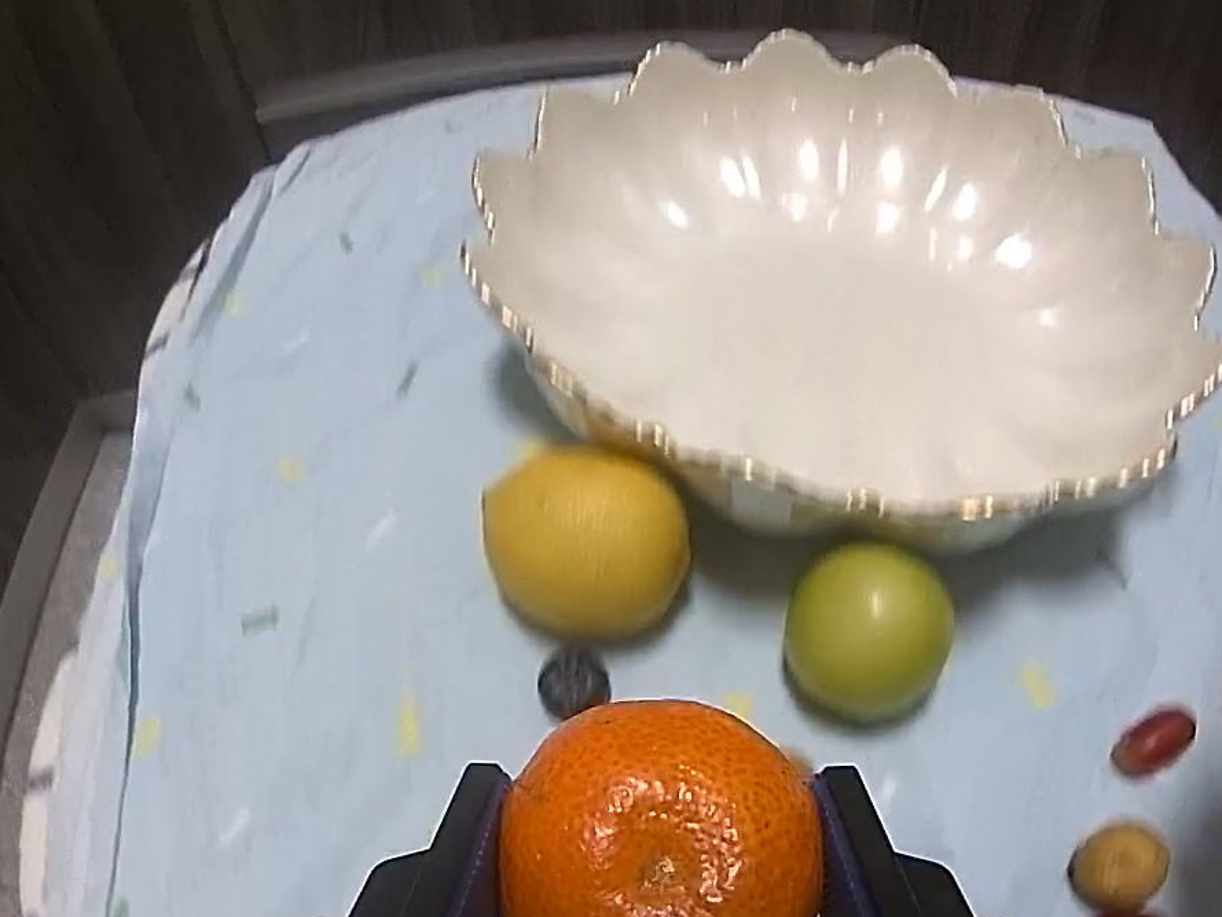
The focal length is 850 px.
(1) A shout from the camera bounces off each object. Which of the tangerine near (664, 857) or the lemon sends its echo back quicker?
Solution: the tangerine
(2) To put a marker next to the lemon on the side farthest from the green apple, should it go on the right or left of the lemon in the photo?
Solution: left
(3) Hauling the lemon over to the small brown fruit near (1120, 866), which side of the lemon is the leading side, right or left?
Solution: right
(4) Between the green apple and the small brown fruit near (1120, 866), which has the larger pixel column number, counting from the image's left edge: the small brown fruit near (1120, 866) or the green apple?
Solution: the small brown fruit
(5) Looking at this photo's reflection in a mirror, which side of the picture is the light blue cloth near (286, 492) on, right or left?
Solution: right
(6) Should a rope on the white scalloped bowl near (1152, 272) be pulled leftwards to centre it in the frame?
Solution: yes
